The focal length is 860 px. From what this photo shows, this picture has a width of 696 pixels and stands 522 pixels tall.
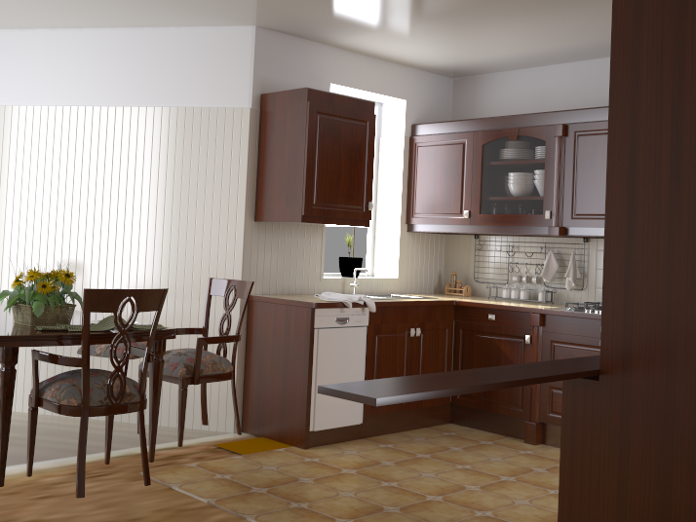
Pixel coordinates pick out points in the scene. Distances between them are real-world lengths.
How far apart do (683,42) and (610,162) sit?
0.40 m

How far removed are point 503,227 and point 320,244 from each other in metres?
1.20

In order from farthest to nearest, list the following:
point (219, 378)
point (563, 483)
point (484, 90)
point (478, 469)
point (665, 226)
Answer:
1. point (484, 90)
2. point (478, 469)
3. point (219, 378)
4. point (563, 483)
5. point (665, 226)

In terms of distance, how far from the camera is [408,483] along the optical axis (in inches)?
166

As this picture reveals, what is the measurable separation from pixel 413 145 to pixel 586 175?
1433 millimetres

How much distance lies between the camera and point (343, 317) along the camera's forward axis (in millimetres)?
4973

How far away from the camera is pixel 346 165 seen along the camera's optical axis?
5120 mm

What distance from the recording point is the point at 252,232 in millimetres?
5236

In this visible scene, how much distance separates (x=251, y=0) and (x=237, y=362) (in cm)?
211

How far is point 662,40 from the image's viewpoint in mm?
2433

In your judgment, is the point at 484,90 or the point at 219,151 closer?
the point at 219,151

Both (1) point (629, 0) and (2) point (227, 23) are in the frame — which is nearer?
(1) point (629, 0)

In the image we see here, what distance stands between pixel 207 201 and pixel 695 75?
3.42 m

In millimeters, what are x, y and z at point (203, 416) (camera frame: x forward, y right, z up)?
(4416, -728, -780)

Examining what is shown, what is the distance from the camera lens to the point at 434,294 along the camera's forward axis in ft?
20.4

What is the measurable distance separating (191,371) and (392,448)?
1470mm

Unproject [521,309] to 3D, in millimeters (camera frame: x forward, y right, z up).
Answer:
(5242, 1054, -292)

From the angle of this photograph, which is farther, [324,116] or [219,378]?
[324,116]

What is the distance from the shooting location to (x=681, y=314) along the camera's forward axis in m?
2.39

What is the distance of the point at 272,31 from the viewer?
5.27 m

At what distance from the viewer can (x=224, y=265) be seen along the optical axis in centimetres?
522

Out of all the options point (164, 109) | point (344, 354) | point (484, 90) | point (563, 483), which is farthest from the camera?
point (484, 90)

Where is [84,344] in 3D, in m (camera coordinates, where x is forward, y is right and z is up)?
(3.15, -0.95, -0.30)
